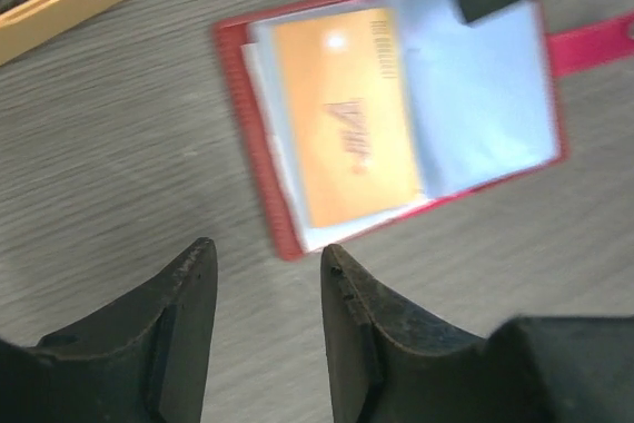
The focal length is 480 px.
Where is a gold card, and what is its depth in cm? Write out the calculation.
Position in the image: (338, 49)
Edge pixels: (332, 16), (365, 215)
Apparent span = √((365 - 332)² + (215 - 16)²) = 202 px
True span ≈ 8.5 cm
Depth = focal length × true span / apparent span = 480 × 8.5 / 202 = 20.2 cm
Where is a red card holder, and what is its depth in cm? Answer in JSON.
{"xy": [597, 43], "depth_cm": 23.5}
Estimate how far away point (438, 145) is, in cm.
21.8
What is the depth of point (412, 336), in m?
0.074
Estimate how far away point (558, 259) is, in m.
0.253
